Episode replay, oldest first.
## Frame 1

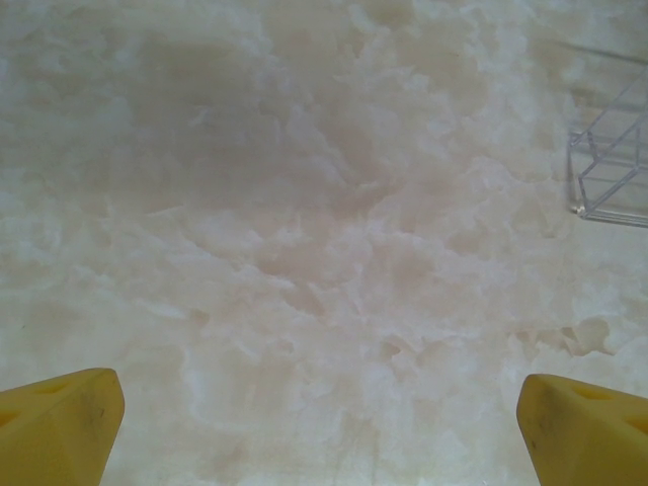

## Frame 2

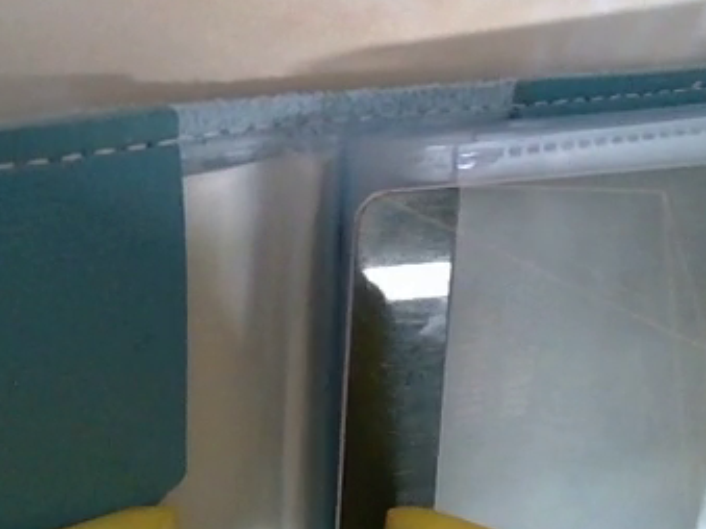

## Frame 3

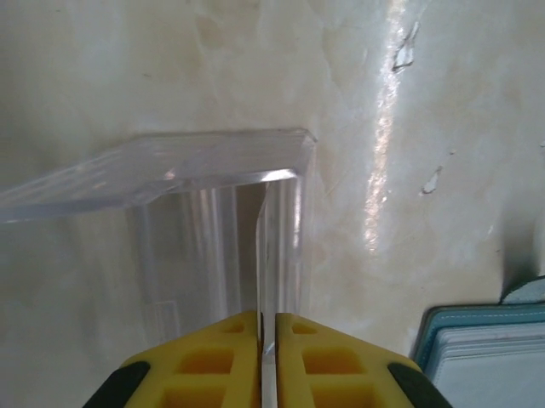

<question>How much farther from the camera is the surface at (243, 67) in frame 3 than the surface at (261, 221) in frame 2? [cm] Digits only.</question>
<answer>2.0</answer>
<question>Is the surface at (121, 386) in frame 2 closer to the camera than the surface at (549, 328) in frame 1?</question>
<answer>Yes.</answer>
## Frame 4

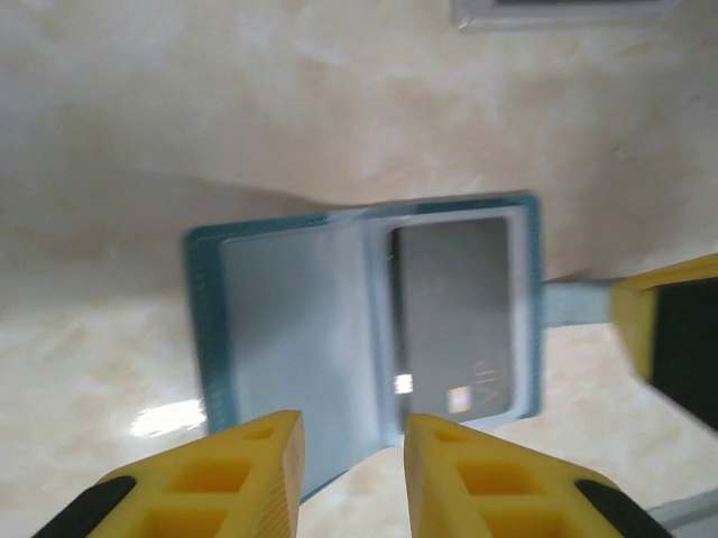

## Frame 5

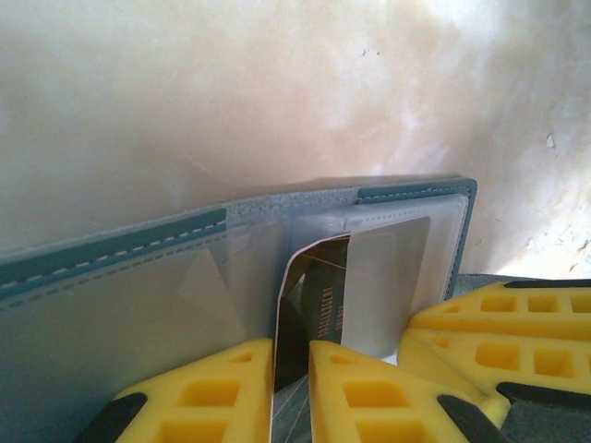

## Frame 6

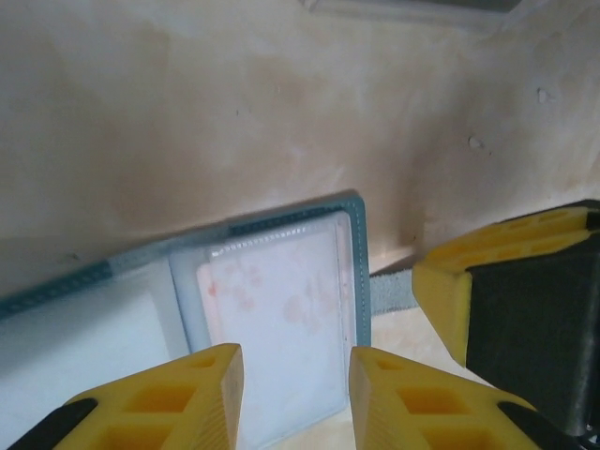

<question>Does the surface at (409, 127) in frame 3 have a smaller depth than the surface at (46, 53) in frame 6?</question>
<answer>No.</answer>
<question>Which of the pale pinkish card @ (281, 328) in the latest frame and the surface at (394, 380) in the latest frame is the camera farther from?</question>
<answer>pale pinkish card @ (281, 328) in the latest frame</answer>
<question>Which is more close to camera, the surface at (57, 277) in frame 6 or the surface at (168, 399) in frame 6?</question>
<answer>surface at (168, 399) in frame 6</answer>
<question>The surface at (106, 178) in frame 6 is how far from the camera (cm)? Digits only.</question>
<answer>11.5</answer>
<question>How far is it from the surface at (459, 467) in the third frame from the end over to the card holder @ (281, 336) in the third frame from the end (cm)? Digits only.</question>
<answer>10.2</answer>
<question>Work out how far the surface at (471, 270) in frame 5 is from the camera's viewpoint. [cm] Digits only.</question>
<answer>15.9</answer>
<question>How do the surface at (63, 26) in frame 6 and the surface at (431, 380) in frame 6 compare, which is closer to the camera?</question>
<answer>surface at (431, 380) in frame 6</answer>
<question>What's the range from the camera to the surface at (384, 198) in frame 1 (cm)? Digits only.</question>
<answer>26.8</answer>
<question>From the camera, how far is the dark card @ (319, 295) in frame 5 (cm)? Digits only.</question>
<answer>9.1</answer>
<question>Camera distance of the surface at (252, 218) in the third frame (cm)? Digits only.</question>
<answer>12.7</answer>
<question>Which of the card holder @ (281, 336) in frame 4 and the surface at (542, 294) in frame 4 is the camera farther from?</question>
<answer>surface at (542, 294) in frame 4</answer>
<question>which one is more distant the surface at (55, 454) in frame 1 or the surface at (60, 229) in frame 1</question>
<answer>surface at (60, 229) in frame 1</answer>
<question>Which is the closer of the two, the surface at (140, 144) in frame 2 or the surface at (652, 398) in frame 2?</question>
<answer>surface at (140, 144) in frame 2</answer>
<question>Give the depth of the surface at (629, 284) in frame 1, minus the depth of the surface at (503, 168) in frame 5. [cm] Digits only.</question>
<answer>15.1</answer>
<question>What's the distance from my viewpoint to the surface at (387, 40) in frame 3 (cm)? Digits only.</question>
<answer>11.3</answer>
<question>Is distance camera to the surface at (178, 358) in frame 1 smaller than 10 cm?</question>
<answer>No.</answer>
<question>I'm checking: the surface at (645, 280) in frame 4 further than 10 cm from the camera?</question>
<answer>Yes.</answer>
